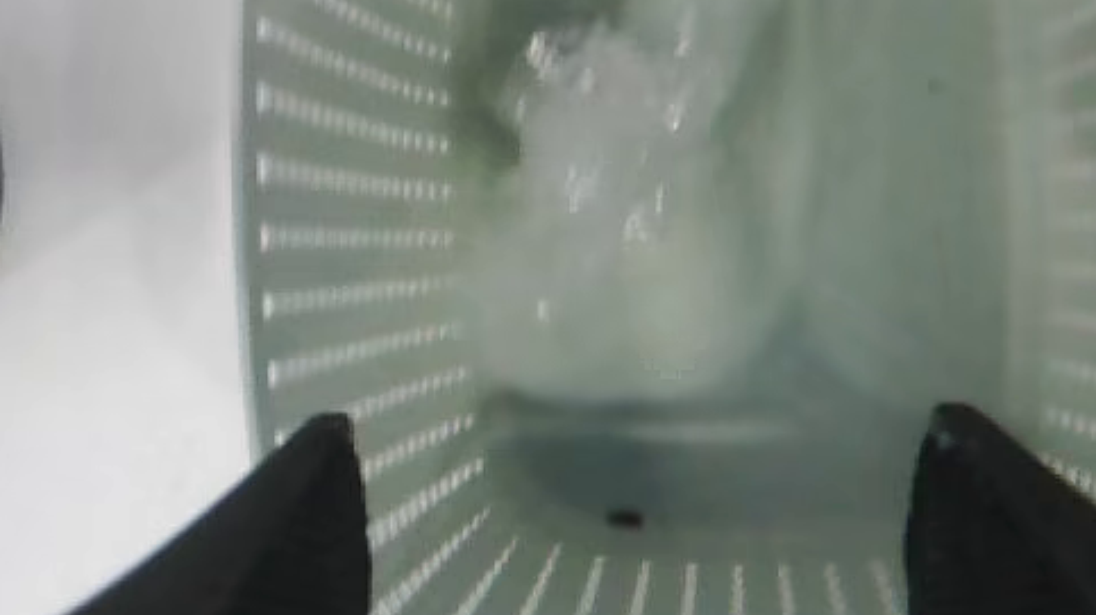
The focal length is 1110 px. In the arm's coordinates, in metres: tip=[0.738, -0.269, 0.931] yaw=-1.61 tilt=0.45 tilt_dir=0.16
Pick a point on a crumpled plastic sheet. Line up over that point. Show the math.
Crumpled plastic sheet: at (604, 139)
Where the gripper would land: (674, 325)
Gap right in the picture ≈ -0.016 m
Gap up in the picture ≈ 0.042 m
Picture right, in the arm's axes = (cos(yaw), sin(yaw)) = (cos(-1.61), sin(-1.61)) = (-0.039, -0.999)
Picture up, in the arm's axes = (-sin(yaw), cos(yaw)) = (0.999, -0.039)
Move = gap right × picture right + gap up × picture up = -0.016 × (-0.039, -0.999) + 0.042 × (0.999, -0.039) = (0.043, 0.014) m
Target = tip + move = (0.738, -0.269) + (0.043, 0.014) = (0.781, -0.255) m
Distance to move = √(0.043² + 0.014²) = 0.045 m
Lined up before the move (within 0.02 m)? 0.045 ≥ 0.02, so no
